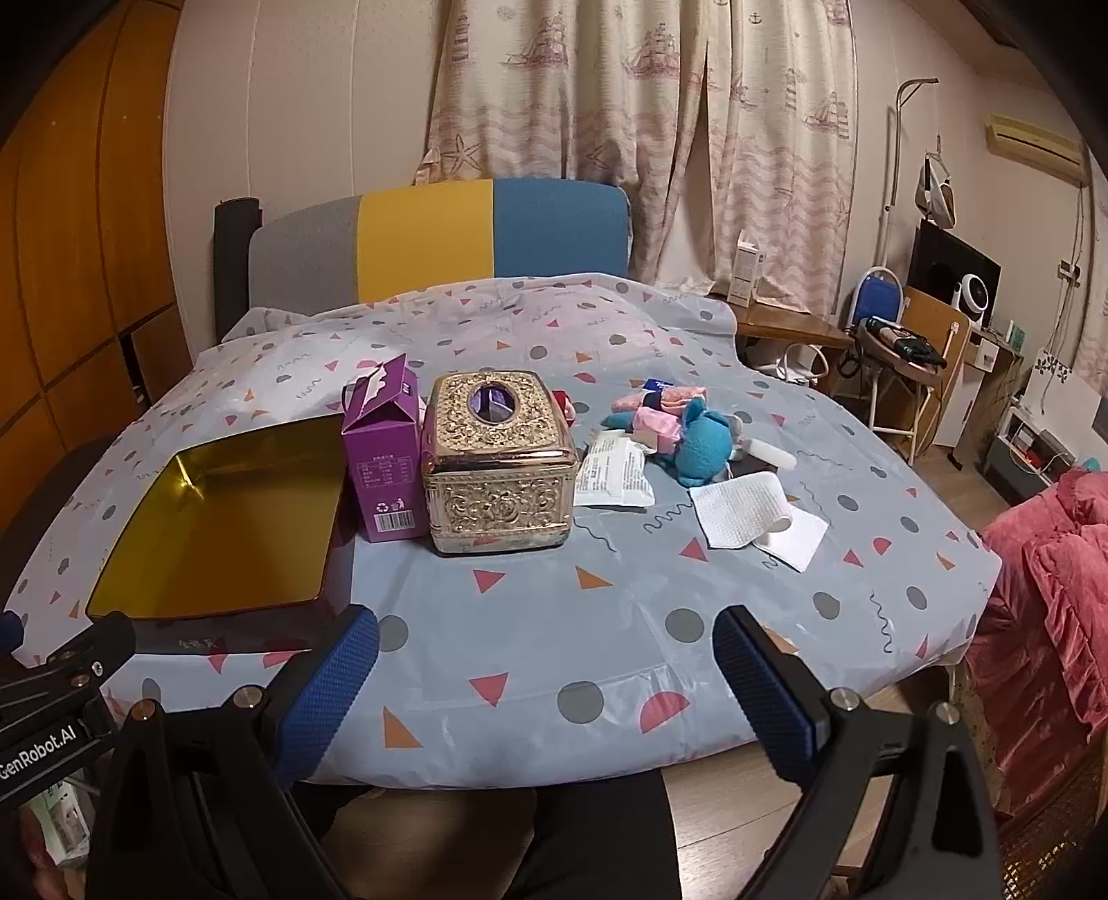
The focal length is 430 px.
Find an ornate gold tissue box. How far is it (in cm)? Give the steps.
Position in the image: (498, 445)
Endpoints: (422, 467), (575, 452)
Span in pixels = sqrt((575 - 422)^2 + (467 - 452)^2) = 154 px
Physical span: about 11.7 cm
Depth = focal length * physical span / span in pixels = 430 * 11.7 / 154 = 32.7 cm
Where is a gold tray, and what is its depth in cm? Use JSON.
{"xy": [236, 545], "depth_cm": 35.1}
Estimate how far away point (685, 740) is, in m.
0.246
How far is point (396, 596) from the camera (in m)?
0.321
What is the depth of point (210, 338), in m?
1.225
